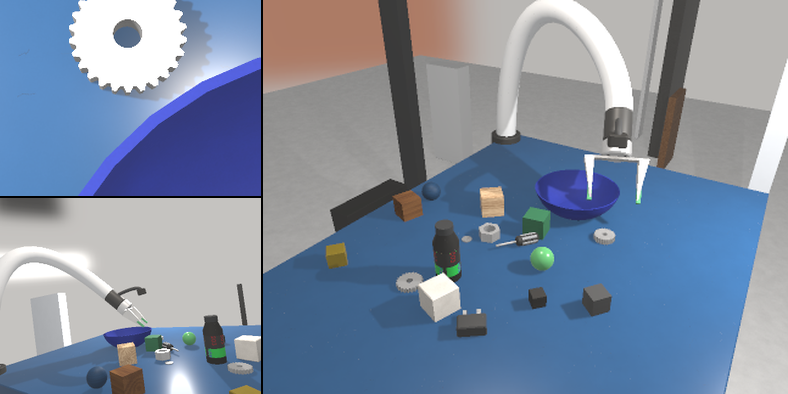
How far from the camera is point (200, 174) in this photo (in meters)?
0.163

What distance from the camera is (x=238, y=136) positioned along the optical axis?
15.9 centimetres

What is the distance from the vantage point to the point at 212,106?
0.141m

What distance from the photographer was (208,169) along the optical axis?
0.164 meters

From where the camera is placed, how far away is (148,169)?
14.6 centimetres

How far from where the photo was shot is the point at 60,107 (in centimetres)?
18.3
